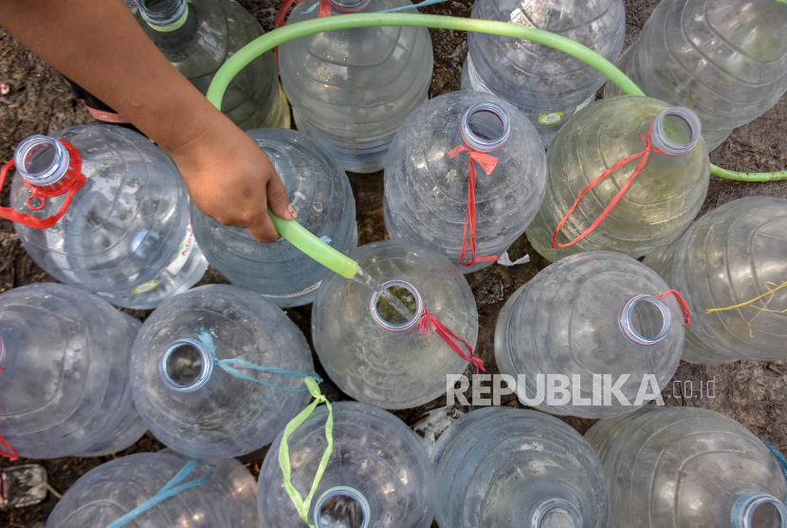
The z-distance from the camera to the plastic handle loop @ (616, 197) is 62.5 centimeters.
The depth of point (20, 64) is 86.0 centimeters.
The estimated depth of the plastic label sticker @ (173, 263) from the camera is 76.1 centimeters.
The estimated depth of the plastic water gallon jug @ (106, 214) from the camera is 64.4 centimeters.
Point (620, 143) lies at roughly 63.0 centimeters from the camera.
Measured from the camera, point (192, 37) is 63.9 centimeters away.
From the lens, the bottle neck opening @ (645, 319) is about 60.6 centimeters away.
The estimated depth of point (744, 295) from the camera is 66.1 centimeters.
